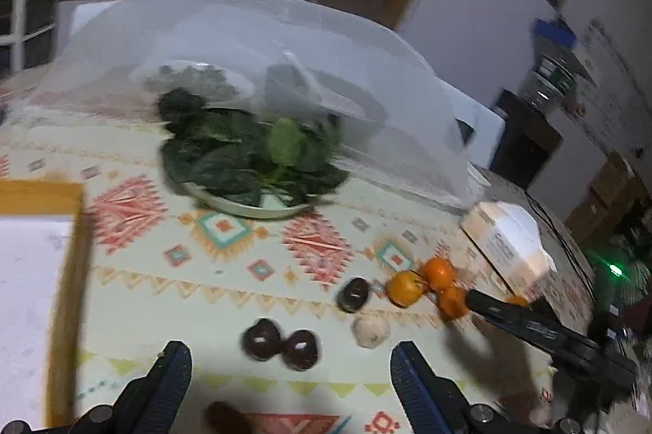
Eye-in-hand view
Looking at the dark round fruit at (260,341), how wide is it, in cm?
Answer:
2.8 cm
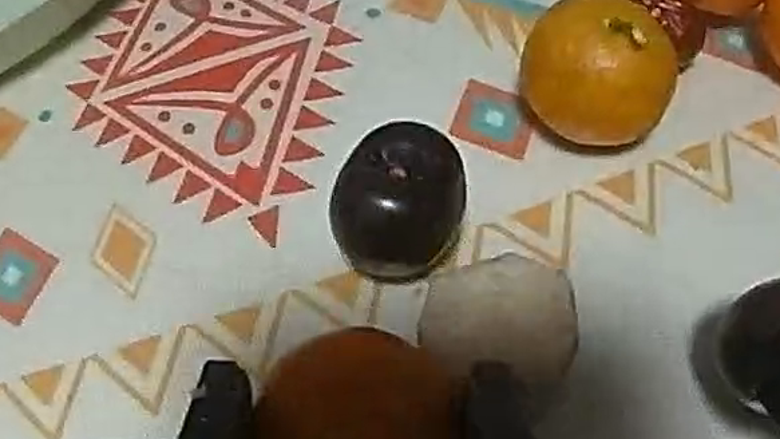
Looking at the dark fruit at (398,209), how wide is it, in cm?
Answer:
2.5 cm
